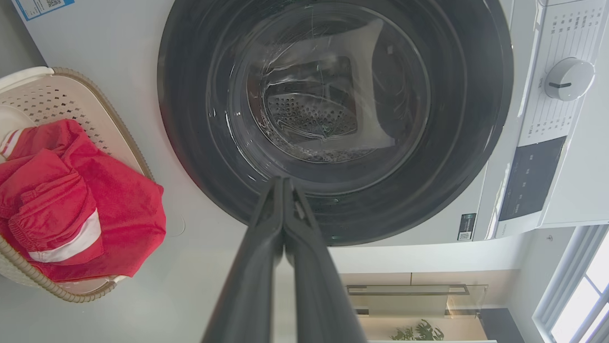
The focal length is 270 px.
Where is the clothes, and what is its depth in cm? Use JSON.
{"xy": [89, 210], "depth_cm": 37.6}
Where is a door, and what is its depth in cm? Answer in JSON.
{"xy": [189, 109], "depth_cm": 35.2}
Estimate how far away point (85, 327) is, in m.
0.459
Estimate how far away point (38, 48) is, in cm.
34.8
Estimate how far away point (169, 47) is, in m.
0.310
